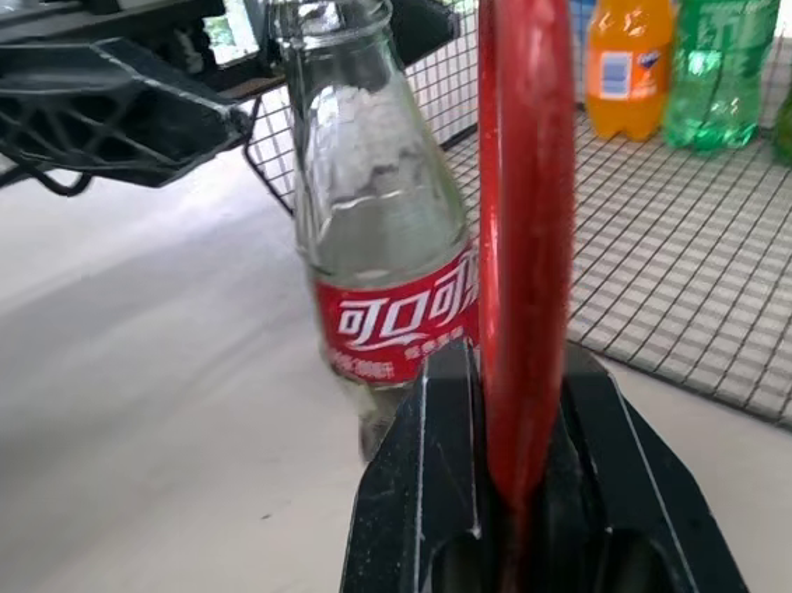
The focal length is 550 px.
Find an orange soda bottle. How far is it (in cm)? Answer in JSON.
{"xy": [633, 25], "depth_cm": 35.2}
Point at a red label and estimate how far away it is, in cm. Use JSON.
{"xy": [381, 332], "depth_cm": 15.0}
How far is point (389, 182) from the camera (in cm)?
13.7
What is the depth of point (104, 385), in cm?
27.9
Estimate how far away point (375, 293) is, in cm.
14.4
